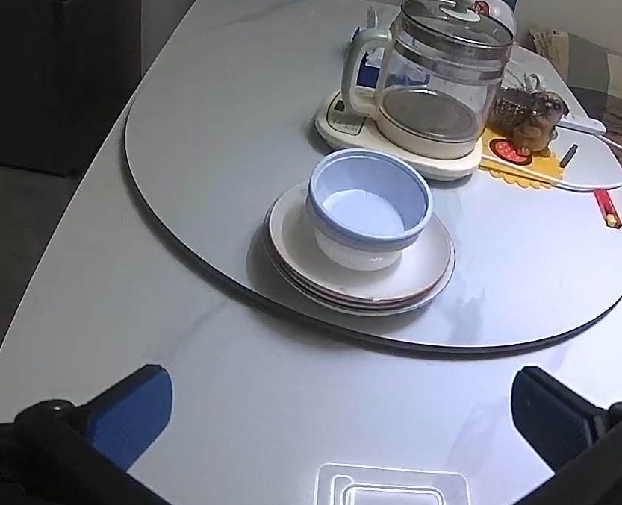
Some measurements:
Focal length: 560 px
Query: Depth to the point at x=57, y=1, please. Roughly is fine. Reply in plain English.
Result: About 1.4 metres from the camera.
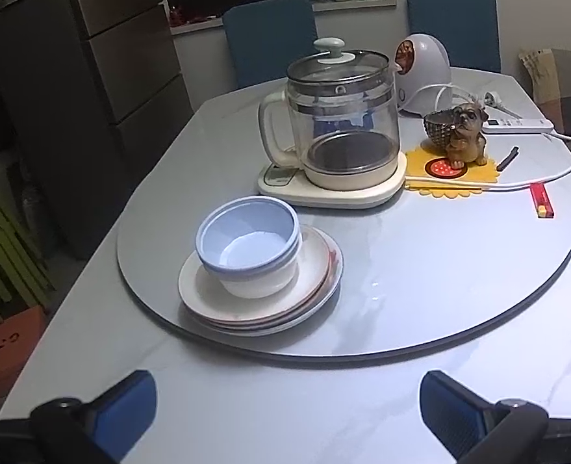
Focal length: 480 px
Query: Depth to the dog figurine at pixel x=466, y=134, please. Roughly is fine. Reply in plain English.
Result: About 0.7 metres from the camera.
